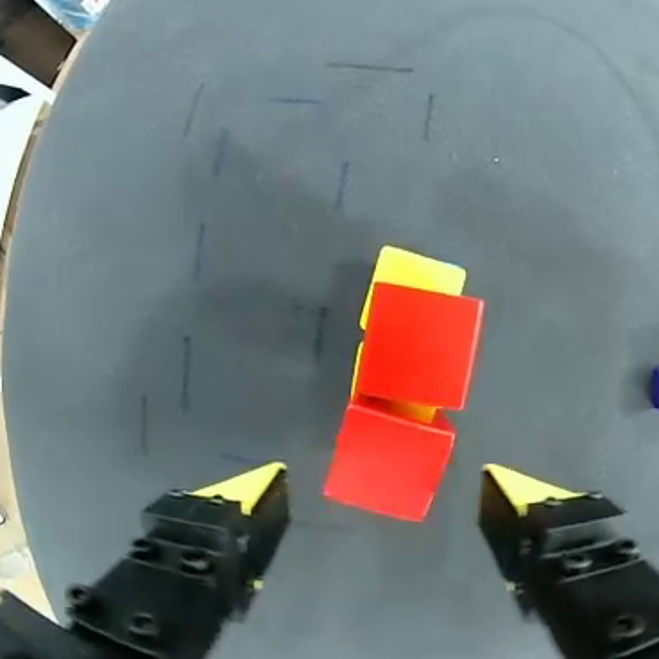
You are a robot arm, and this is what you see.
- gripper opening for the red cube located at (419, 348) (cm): 3.0
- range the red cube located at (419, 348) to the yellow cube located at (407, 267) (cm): 4.2
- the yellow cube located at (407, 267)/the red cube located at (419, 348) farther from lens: yellow cube
